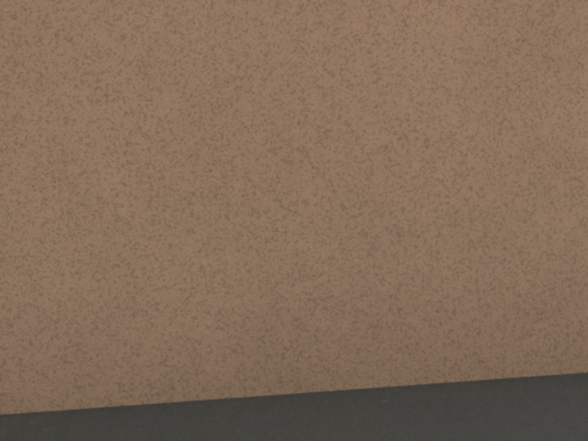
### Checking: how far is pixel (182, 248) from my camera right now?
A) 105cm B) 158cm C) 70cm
C

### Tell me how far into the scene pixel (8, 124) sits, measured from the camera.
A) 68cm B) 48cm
A

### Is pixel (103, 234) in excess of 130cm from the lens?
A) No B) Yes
A

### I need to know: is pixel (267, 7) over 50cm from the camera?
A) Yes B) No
A

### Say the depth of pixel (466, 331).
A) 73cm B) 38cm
A

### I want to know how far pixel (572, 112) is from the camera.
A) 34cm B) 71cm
B

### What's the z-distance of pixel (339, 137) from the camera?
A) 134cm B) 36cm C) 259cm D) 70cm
D

